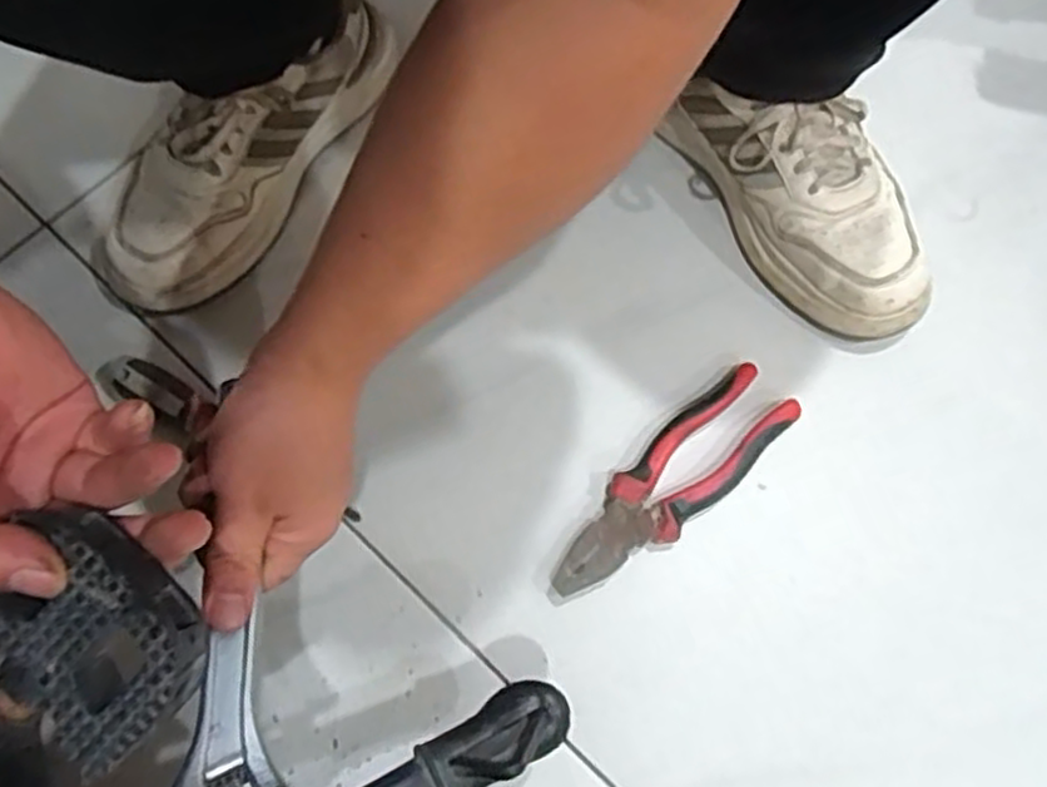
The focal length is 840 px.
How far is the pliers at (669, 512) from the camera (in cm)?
53.5
